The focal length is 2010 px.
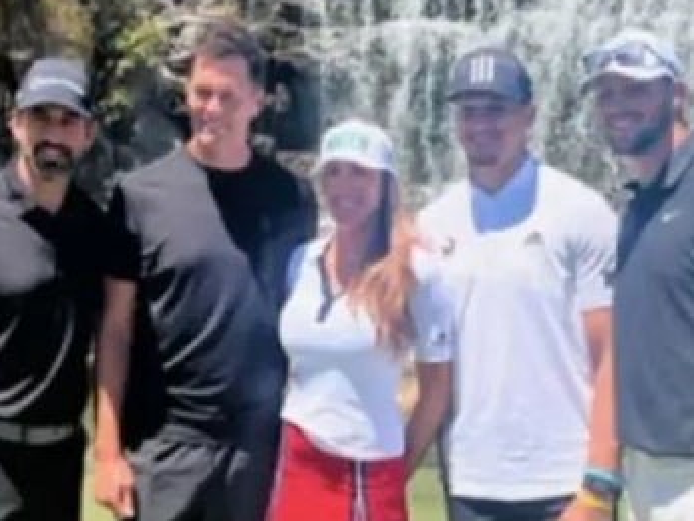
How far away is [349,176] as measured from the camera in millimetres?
4688

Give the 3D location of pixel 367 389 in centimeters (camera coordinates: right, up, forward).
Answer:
(5, -30, 469)

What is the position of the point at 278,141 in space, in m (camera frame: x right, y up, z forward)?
(-0.94, 1.63, 27.62)

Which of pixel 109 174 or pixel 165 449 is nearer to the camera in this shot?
pixel 165 449

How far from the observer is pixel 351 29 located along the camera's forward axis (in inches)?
1076

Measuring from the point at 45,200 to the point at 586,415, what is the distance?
4.48 feet

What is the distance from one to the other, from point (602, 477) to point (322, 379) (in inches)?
27.1

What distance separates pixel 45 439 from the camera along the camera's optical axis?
4814 millimetres

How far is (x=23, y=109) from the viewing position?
471cm

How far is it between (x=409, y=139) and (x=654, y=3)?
152 inches

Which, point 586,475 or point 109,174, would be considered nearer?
point 586,475

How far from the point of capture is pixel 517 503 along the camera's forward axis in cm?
468

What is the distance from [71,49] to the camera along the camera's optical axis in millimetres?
25244

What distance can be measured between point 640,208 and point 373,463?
2.91 ft

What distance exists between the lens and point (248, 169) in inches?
193

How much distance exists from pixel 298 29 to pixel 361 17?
34.6 inches

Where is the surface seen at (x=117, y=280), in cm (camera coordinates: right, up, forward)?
(-55, -5, 481)

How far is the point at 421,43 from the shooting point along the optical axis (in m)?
26.4

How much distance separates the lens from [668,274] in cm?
430

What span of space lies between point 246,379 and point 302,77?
2265cm

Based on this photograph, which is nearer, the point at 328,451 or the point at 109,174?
the point at 328,451
